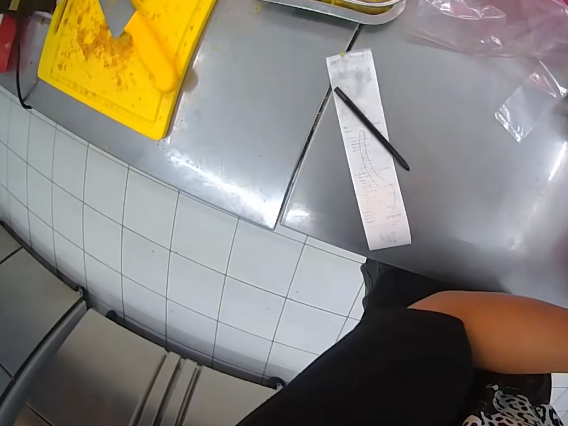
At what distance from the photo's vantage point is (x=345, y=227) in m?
0.436

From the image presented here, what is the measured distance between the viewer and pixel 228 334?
5.862ft

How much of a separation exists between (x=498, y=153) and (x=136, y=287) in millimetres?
1925

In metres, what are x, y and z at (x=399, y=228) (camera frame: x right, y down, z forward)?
(0.145, 0.020, 0.406)

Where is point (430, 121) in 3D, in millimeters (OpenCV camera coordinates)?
(177, -115, 375)

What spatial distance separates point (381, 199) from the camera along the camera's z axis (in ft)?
1.333

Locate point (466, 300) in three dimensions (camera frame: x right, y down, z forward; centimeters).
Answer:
(15.1, 7.9, 25.1)

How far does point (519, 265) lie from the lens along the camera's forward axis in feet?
1.402

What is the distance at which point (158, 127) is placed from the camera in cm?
43.7

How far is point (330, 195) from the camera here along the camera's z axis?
16.91 inches

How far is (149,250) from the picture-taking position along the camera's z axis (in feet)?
5.461

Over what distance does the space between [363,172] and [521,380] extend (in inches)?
12.52

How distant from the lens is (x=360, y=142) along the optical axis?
15.75 inches

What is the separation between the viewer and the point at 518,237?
0.411 meters
